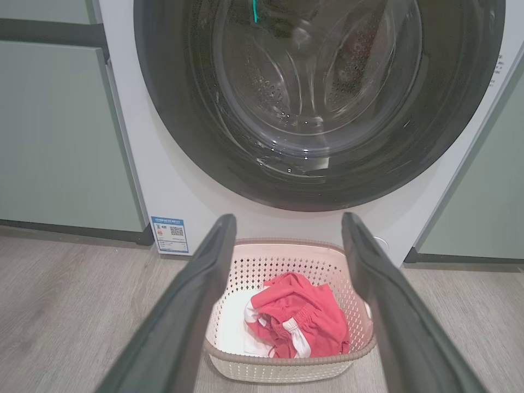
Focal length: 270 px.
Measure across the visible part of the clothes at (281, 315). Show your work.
Actual size: about 18.5 cm
Edge pixels: (244, 317), (343, 312)
Apparent size = sqrt((343 - 244)^2 + (317 - 312)^2) = 99 px
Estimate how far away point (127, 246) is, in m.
0.691
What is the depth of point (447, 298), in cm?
69.7
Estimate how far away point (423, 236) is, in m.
0.662
